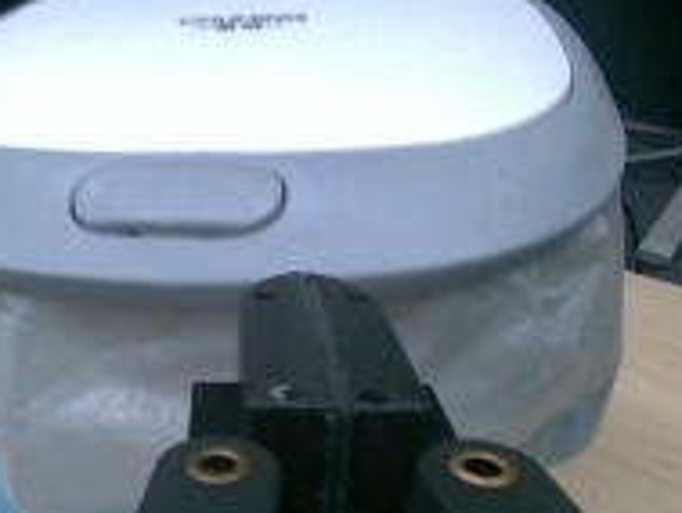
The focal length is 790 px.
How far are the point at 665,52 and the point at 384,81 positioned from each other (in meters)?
2.278

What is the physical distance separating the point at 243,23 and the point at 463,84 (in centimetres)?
7.4

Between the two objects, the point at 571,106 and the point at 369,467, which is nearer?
the point at 369,467

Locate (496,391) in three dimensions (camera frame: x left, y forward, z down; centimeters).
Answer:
(-3.1, 16.5, 2.8)

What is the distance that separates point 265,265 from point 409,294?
2.8 cm

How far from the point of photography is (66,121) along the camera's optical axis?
17.7cm

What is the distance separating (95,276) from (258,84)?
0.247ft

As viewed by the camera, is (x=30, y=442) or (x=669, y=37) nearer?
(x=30, y=442)

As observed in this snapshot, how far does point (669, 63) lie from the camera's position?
2263mm

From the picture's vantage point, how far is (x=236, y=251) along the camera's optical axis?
0.142 m

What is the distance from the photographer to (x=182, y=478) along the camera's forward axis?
6.6 cm

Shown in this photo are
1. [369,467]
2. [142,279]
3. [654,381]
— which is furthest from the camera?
[654,381]

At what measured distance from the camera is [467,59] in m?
0.205

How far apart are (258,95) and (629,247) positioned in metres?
1.812

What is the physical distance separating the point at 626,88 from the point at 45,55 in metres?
2.339

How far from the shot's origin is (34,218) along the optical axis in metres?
0.147

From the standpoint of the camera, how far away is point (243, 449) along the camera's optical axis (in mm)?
71

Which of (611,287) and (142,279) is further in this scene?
(611,287)

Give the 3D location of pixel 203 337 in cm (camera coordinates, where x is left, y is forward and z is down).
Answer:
(2.7, 15.0, 1.6)

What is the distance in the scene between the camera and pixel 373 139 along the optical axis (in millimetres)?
169

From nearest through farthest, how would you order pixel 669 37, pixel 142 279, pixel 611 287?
pixel 142 279
pixel 611 287
pixel 669 37

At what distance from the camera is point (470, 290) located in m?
0.155

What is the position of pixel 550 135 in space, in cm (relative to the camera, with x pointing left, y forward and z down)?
(-4.3, 17.5, -2.6)
